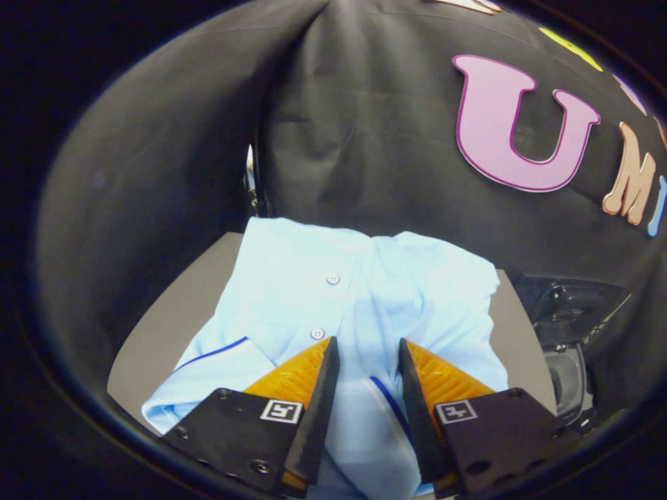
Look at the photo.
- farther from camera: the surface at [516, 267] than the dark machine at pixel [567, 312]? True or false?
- True.
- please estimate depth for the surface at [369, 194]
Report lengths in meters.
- Somewhere near 0.439 meters.
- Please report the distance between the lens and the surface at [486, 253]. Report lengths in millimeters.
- Around 431 millimeters.
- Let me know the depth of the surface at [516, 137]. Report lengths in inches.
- Depth: 10.3 inches.
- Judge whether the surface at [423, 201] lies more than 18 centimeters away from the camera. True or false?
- True.
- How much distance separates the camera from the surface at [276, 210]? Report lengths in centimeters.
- 51.1 centimeters from the camera.
